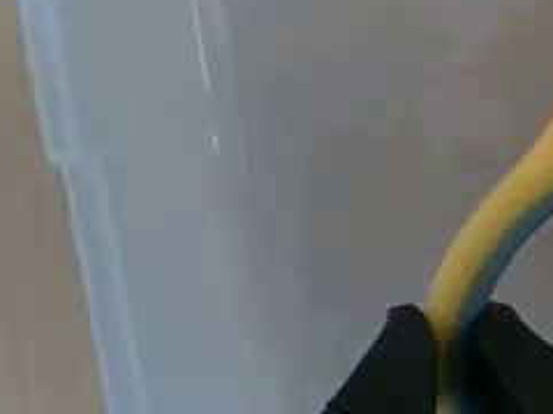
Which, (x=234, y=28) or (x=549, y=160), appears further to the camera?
(x=234, y=28)

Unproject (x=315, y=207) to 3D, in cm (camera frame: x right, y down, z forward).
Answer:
(0.7, 0.0, 13.1)

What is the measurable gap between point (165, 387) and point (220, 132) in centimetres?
5.2

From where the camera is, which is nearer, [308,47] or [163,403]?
[308,47]

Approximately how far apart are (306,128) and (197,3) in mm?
29

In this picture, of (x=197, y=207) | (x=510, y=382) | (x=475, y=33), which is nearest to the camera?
(x=510, y=382)

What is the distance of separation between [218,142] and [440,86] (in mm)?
41

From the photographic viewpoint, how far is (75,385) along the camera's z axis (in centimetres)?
15.8

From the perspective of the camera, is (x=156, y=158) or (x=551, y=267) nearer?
(x=551, y=267)

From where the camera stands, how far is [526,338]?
0.090m

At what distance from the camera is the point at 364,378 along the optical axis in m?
0.080

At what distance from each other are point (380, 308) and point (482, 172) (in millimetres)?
30

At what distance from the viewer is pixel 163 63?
0.139 metres

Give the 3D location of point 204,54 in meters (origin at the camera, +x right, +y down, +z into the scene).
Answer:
(-0.012, -0.027, 0.136)

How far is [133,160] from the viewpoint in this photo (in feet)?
0.477

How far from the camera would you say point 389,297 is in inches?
5.13

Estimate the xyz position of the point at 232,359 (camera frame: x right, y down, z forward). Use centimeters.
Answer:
(-0.8, 2.8, 14.2)

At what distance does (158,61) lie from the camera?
0.140m

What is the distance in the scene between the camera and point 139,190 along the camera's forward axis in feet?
0.479

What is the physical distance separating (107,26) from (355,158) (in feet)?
0.173

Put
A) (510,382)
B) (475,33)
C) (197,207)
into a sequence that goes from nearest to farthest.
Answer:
(510,382) → (475,33) → (197,207)

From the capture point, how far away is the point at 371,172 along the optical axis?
0.415ft
